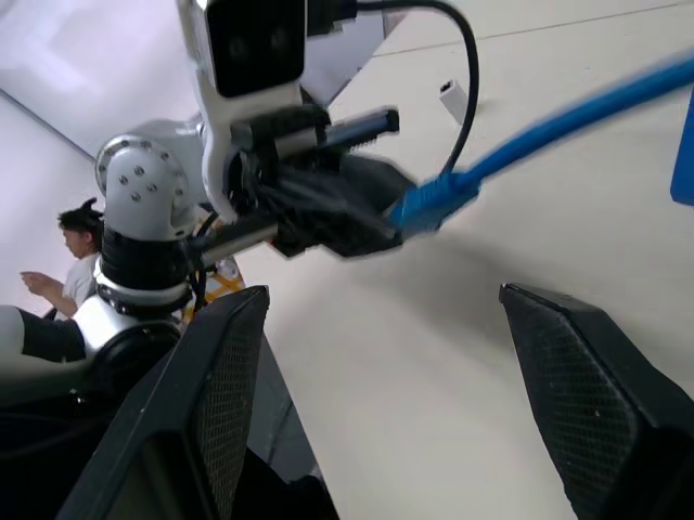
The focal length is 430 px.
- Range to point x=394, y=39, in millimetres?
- ~661 millimetres.
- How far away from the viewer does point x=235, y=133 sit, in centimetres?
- ~17.8 centimetres.
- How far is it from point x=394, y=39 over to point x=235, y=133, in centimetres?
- ~57.9 centimetres.
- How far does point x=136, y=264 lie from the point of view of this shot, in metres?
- ~0.288 metres.
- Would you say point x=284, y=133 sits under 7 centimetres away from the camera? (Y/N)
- N.
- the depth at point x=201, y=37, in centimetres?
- ~15.7 centimetres.
